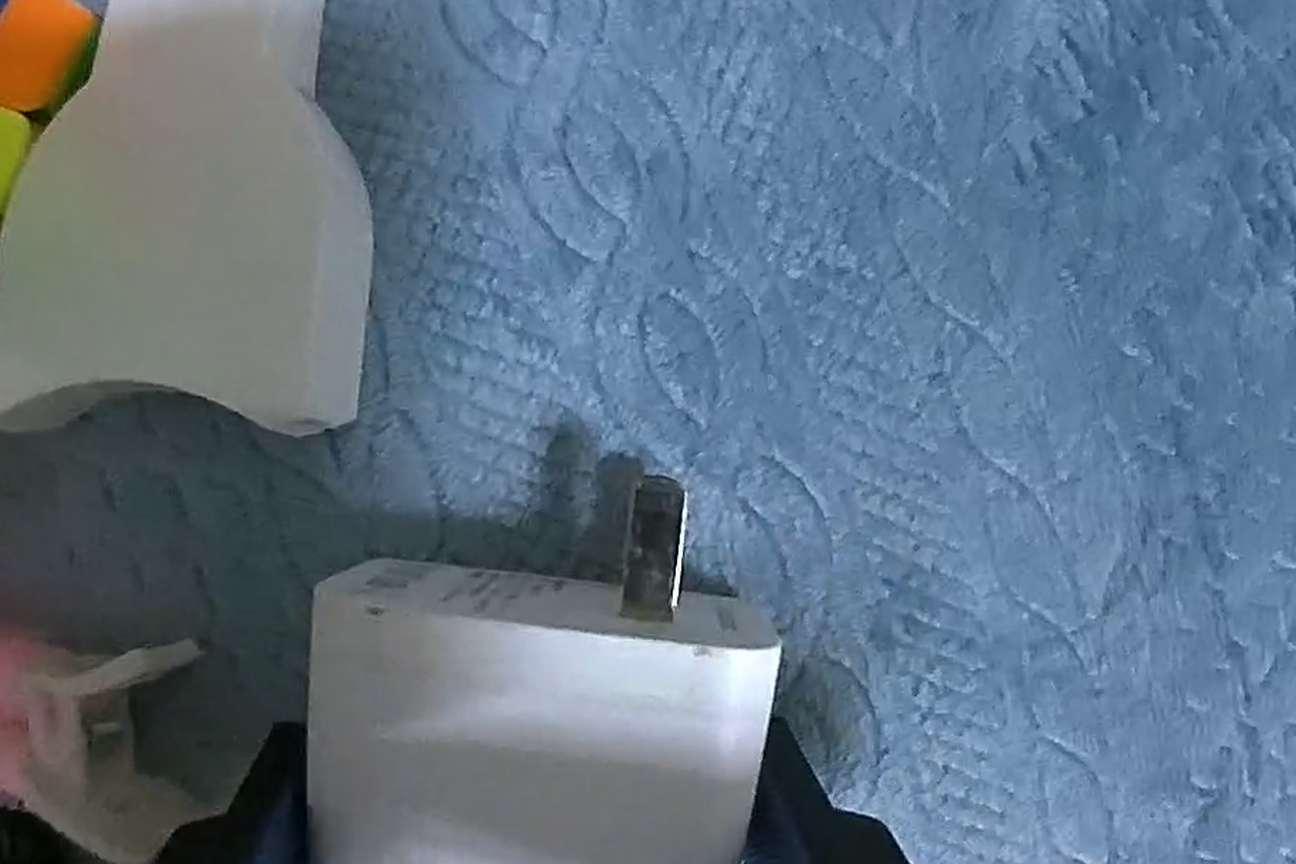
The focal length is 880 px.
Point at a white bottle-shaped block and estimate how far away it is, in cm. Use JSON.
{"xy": [183, 237], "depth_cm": 9.9}
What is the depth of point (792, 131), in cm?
10.6
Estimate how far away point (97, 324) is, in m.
0.102
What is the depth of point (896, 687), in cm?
11.2
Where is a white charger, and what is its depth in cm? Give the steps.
Pixel: (531, 762)
Opposite edges: (310, 717), (754, 782)
Size in the image = sqrt((754 - 310)^2 + (782 - 717)^2) = 449 px
Actual size ≈ 5.0 cm
Depth = focal length * actual size / size in the image = 880 * 5.0 / 449 = 9.8 cm
